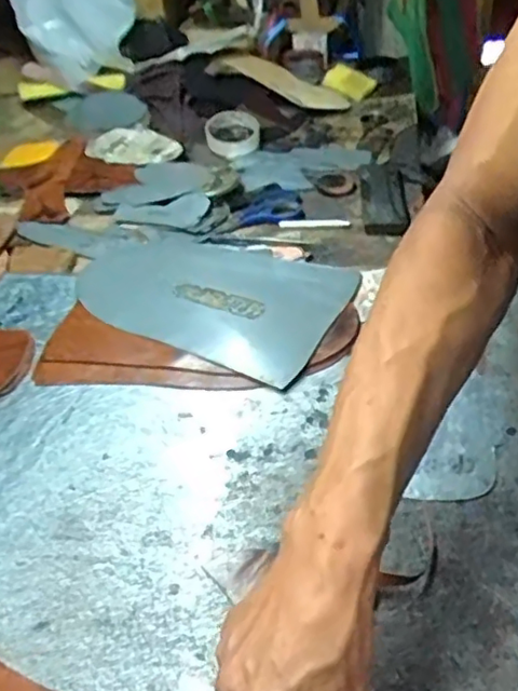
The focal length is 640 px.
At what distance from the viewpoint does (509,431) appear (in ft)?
1.656

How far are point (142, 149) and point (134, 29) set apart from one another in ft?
1.309

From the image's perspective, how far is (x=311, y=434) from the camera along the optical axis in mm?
537

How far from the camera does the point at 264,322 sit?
636mm

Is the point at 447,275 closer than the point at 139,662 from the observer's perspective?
Yes

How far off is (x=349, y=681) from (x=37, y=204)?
785 mm

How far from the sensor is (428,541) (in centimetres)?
45.3

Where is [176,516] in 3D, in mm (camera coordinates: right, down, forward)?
(-64, 133, 497)

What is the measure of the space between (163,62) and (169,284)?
1.923ft

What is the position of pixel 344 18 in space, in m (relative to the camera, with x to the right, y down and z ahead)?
(0.159, -0.603, 1.194)

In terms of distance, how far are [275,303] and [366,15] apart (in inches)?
32.36

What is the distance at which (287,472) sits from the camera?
51.6 centimetres

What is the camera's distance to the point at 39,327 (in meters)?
0.703

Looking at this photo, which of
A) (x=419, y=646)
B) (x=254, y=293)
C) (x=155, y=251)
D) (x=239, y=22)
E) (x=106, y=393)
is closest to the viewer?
(x=419, y=646)

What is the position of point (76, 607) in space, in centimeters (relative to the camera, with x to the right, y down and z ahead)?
(-12.9, 18.5, 45.3)

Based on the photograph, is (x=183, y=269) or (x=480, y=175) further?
(x=183, y=269)

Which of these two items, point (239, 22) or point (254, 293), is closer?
point (254, 293)

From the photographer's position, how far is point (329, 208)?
829 mm

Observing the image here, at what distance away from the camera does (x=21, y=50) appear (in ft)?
4.235

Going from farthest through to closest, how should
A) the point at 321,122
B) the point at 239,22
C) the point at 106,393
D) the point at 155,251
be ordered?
the point at 239,22
the point at 321,122
the point at 155,251
the point at 106,393

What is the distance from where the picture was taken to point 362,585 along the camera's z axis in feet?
1.039

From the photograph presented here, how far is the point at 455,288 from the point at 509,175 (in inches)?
2.63

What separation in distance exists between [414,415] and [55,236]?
2.067 feet
